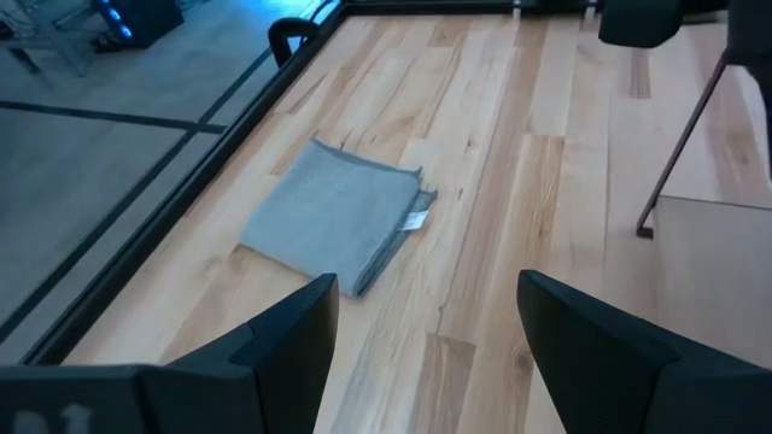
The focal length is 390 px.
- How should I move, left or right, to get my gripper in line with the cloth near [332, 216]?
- My answer: left.
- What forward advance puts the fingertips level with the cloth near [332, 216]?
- The cloth near [332, 216] is 284 millimeters ahead.
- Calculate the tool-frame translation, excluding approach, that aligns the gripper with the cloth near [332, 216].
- Go 70 millimeters to the left and 77 millimeters down.
